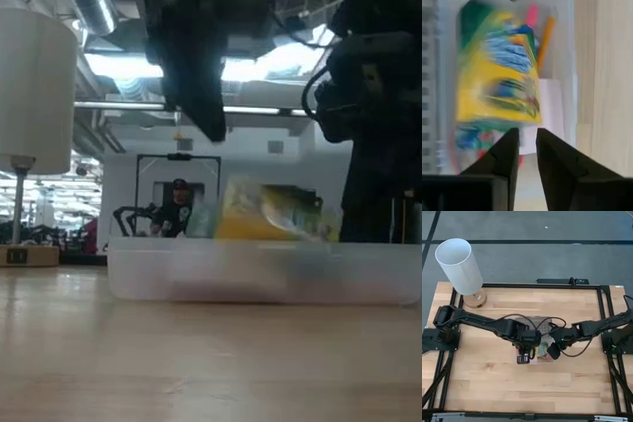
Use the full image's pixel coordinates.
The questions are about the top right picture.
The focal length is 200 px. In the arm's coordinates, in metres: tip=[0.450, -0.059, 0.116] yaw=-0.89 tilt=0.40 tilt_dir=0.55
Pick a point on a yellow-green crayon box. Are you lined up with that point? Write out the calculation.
Yellow-green crayon box: at (495, 71)
Where the gripper would land: (513, 124)
Error right in the image: about -0.020 m
Error up in the image: about 0.051 m
Image right, in the arm's axes = (cos(yaw), sin(yaw)) = (cos(-0.89), sin(-0.89)) = (0.629, -0.777)
Image up, in the arm's axes = (-sin(yaw), cos(yaw)) = (0.777, 0.629)
Move = error right * image right + error up * image up = -0.020 * (0.629, -0.777) + 0.051 * (0.777, 0.629) = (0.027, 0.048) m
Goal = tip + move = (0.450, -0.059) + (0.027, 0.048) = (0.477, -0.011) m
Length of the move = sqrt(0.027^2 + 0.048^2) = 0.055 m
Lined up (within 0.02 m)? 0.055 >= 0.02, so no
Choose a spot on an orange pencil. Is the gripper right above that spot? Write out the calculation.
Orange pencil: at (546, 33)
Where the gripper would land: (513, 124)
Error right in the image: about 0.038 m
Error up in the image: about 0.104 m
Image right, in the arm's axes = (cos(yaw), sin(yaw)) = (cos(-0.89), sin(-0.89)) = (0.629, -0.777)
Image up, in the arm's axes = (-sin(yaw), cos(yaw)) = (0.777, 0.629)
Move = error right * image right + error up * image up = 0.038 * (0.629, -0.777) + 0.104 * (0.777, 0.629) = (0.105, 0.036) m
Goal = tip + move = (0.450, -0.059) + (0.105, 0.036) = (0.555, -0.023) m
Length of the move = sqrt(0.105^2 + 0.036^2) = 0.111 m
Lined up (within 0.02 m)? 0.111 >= 0.02, so no
